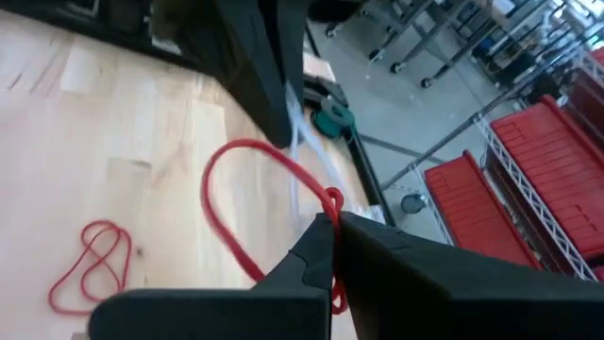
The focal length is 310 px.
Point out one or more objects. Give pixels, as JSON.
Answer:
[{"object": "red rubber band", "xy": [247, 204]}]

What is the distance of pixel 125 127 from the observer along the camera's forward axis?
0.323 m

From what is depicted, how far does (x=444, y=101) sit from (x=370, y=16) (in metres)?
1.352

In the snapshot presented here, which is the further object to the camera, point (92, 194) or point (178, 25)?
point (92, 194)

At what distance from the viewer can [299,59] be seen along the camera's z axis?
0.435 ft

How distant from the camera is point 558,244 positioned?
2.950 feet

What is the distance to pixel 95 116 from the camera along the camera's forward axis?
0.311 m

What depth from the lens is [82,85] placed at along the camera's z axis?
32.2 cm

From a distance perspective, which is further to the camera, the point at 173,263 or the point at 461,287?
the point at 173,263

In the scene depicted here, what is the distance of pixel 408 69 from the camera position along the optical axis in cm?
353.4

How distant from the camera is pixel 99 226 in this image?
0.257 m

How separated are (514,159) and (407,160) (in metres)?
1.196

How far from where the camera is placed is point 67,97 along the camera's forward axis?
0.305 m

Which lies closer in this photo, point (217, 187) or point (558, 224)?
point (217, 187)

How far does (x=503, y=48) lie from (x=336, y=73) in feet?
9.456

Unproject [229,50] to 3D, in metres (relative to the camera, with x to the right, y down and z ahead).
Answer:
(-0.031, -0.051, 0.126)

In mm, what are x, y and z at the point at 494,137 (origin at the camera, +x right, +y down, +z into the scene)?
(708, -131, 1128)

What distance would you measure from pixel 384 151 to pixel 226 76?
6.889 ft
